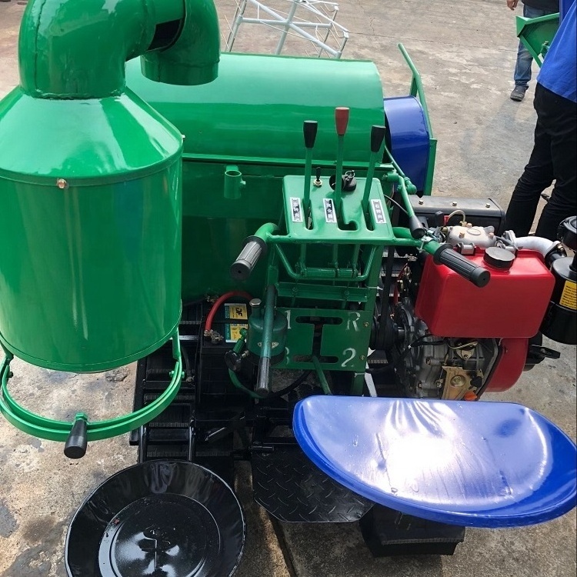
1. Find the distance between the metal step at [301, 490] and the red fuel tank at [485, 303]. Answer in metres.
0.670
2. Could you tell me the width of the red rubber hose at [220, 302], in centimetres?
1.8
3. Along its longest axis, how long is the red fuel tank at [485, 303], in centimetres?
34.3
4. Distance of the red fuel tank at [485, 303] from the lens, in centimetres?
218.2
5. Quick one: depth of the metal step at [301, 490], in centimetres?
227.7
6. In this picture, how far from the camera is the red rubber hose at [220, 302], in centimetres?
242.9
